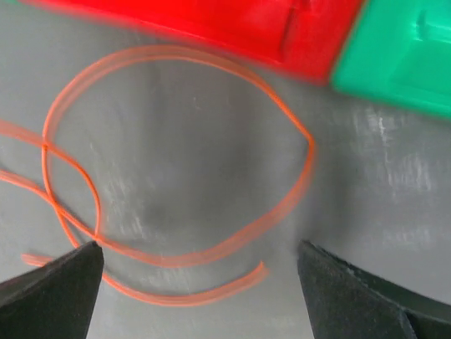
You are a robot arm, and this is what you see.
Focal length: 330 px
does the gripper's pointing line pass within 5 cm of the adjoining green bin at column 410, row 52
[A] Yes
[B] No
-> B
